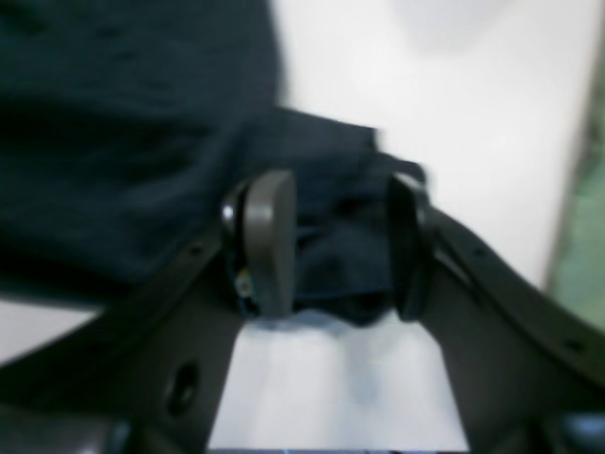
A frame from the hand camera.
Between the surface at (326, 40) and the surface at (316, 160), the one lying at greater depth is the surface at (326, 40).
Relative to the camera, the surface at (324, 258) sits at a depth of 6 inches.
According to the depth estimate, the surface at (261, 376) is 6 inches from the camera.
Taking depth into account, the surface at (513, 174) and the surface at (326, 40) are 5 inches apart.
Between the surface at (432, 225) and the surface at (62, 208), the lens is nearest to the surface at (432, 225).
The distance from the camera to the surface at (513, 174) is 8 inches.
